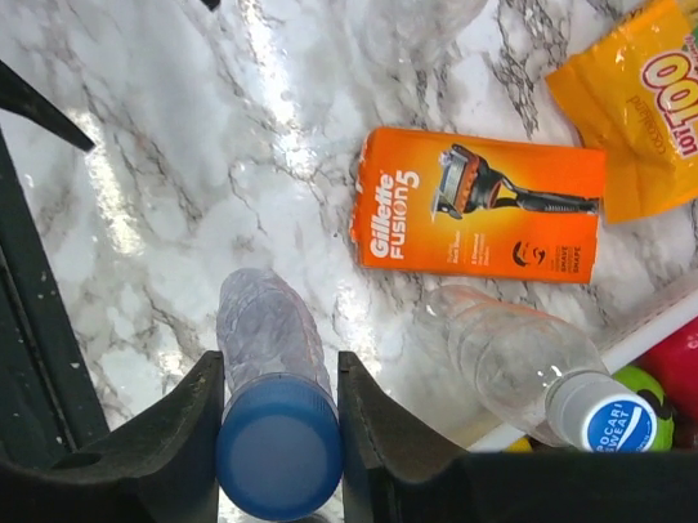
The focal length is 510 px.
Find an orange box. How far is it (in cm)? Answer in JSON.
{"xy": [448, 204], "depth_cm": 36.7}
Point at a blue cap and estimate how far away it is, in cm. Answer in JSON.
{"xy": [280, 441], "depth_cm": 11.5}
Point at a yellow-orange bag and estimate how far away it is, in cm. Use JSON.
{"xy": [638, 93], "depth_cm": 32.9}
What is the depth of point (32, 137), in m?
0.364
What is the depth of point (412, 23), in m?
0.373
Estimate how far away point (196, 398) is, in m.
0.107
